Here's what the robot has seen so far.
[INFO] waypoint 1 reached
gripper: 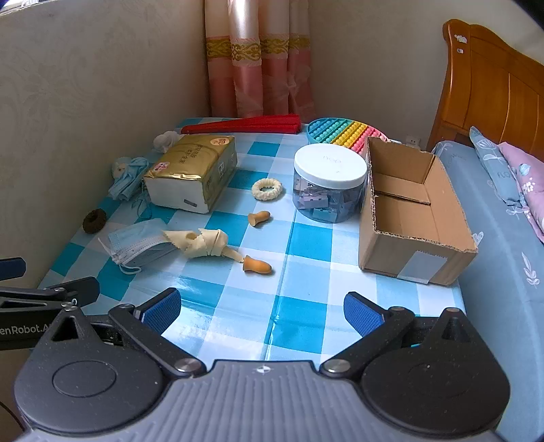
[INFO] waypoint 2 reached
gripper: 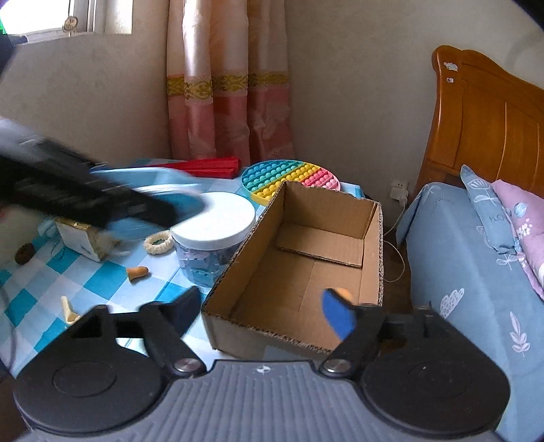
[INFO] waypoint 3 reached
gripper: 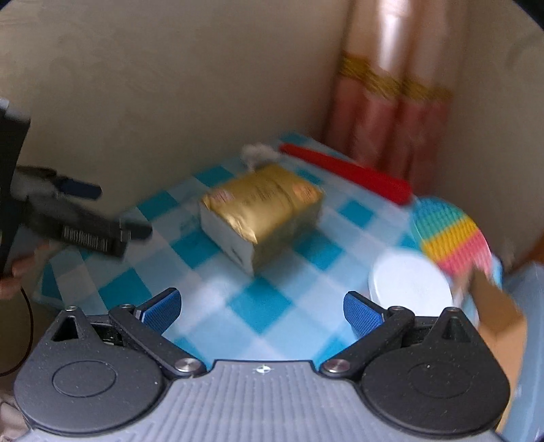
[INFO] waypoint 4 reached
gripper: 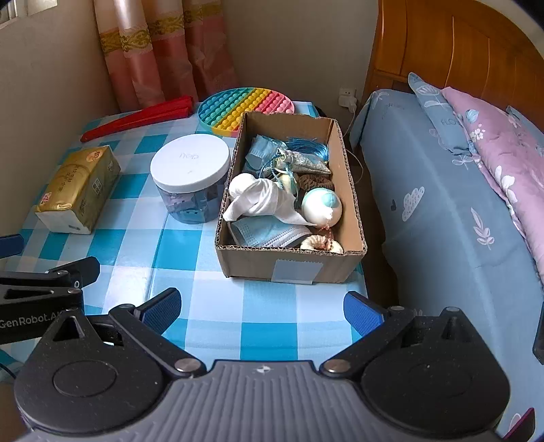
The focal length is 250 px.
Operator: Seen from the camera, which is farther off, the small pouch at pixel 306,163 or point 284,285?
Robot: the small pouch at pixel 306,163
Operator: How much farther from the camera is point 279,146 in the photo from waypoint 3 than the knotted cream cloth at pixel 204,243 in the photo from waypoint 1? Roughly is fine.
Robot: 23 cm
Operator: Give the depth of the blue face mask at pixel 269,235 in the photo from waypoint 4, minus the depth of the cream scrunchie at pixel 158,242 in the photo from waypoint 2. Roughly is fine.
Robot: -9 cm
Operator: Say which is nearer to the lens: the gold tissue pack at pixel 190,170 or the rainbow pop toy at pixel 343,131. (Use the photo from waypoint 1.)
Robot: the gold tissue pack
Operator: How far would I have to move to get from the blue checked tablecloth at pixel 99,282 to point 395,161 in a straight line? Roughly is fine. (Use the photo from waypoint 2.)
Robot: 121 cm
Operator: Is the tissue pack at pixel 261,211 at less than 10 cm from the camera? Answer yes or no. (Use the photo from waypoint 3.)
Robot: no
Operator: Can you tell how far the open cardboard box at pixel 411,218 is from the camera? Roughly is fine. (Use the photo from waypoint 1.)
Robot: 34 cm
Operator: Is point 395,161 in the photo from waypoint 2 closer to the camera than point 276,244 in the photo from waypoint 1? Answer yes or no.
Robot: no
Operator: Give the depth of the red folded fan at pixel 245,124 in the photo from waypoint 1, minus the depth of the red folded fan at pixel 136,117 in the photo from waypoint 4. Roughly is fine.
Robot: 8 cm
